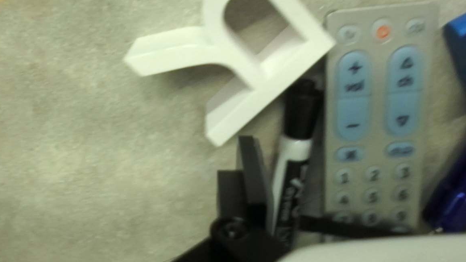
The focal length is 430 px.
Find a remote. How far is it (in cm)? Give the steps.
Location: (372, 110)
Opposite edges: (360, 224), (381, 6)
Apparent size = √((381 - 360)² + (224 - 6)²) = 219 px
Real size ≈ 10.6 cm
Depth = focal length × real size / apparent size = 430 × 10.6 / 219 = 20.8 cm
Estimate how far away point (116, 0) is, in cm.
19.9
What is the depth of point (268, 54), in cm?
19.4
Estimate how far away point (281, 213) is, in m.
0.227
